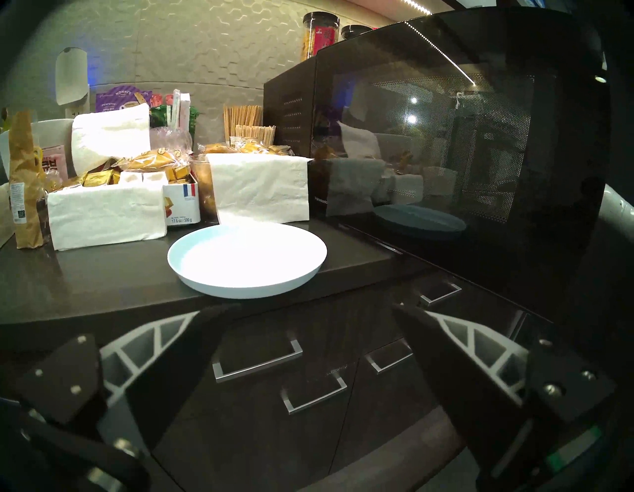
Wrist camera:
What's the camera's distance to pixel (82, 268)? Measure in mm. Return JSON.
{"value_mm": 249}
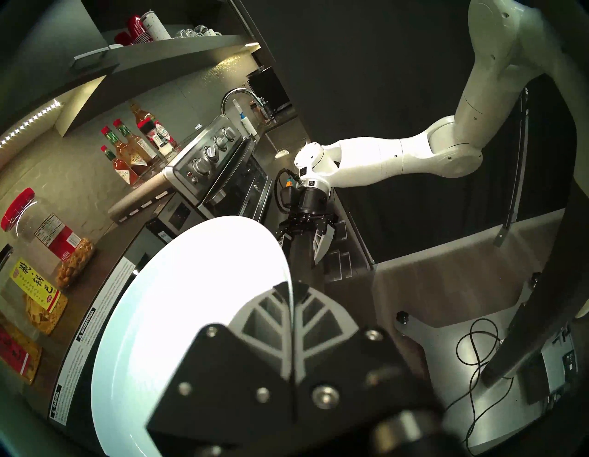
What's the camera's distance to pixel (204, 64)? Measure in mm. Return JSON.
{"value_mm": 1303}
